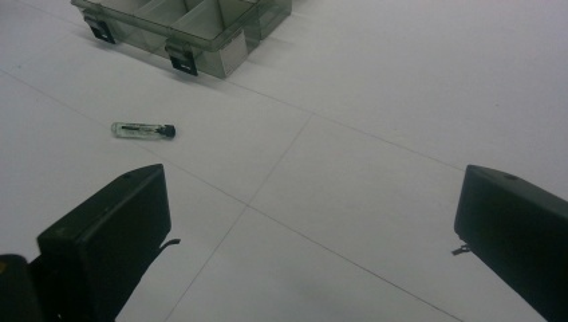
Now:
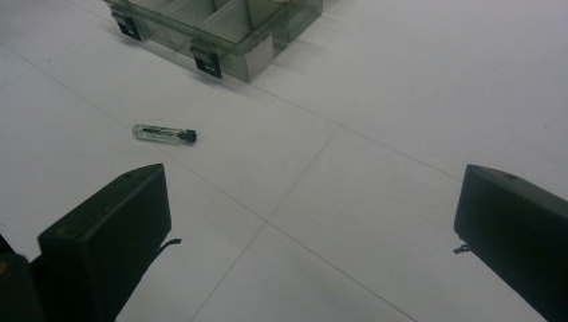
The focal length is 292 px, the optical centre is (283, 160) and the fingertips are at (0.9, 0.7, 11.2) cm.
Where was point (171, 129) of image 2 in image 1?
[150, 125]
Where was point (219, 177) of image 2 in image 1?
[199, 168]
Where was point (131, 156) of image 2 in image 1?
[112, 154]
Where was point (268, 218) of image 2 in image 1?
[249, 201]
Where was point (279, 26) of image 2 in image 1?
[250, 23]
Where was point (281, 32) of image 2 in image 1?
[253, 30]
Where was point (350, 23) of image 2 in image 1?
[318, 21]
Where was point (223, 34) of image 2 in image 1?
[196, 32]
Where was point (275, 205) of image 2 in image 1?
[254, 190]
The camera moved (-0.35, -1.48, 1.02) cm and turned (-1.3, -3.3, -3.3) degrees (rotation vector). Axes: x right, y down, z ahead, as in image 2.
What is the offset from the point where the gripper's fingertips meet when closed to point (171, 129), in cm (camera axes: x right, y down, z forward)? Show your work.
In image 1: (150, 125)
Lens distortion: small
With the camera's turn undone = (150, 125) rotated by (1.3, 3.3, 3.3) degrees = (172, 112)
Shift in y = 112 - 129 = -17 px
Pixels from centre = 112 - 160 = -48 px
Depth = (focal length * move down - pixels from centre * move ahead) / shift = (292 * (-1.48) - (-48) * 1.02) / (-17) = (-432.16 - (-48.96)) / (-17) = -383.2 / (-17) = 22.5 cm
Right of the camera = (x - centre x) * depth / focal length = (171 - 283) * 22.5 / 292 = -8.6 cm
Down from the camera = (y - centre y) * depth / focal length = (129 - 160) * 22.5 / 292 = -2.4 cm
Offset = (right, down, depth) - fingertips = (-8.6, -2.4, 22.5) - (0.9, 0.7, 11.2) = (-9.5, -3.1, 11.3) cm
Between the fingers? no
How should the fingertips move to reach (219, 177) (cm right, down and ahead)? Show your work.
In image 1: (199, 168)
Lens distortion: small
With the camera's turn undone = (199, 168) rotated by (1.3, 3.3, 3.3) degrees = (217, 157)
Shift in y = 157 - 177 = -20 px
Pixels from centre = 157 - 160 = -3 px
Depth = (focal length * move down - pixels from centre * move ahead) / shift = (292 * (-1.48) - (-3) * 1.02) / (-20) = (-432.16 - (-3.06)) / (-20) = -429.1 / (-20) = 21.5 cm
Right of the camera = (x - centre x) * depth / focal length = (219 - 283) * 21.5 / 292 = -4.7 cm
Down from the camera = (y - centre y) * depth / focal length = (177 - 160) * 21.5 / 292 = 1.3 cm
Offset = (right, down, depth) - fingertips = (-4.7, 1.3, 21.5) - (0.9, 0.7, 11.2) = (-5.6, 0.6, 10.3) cm
Between the fingers? no
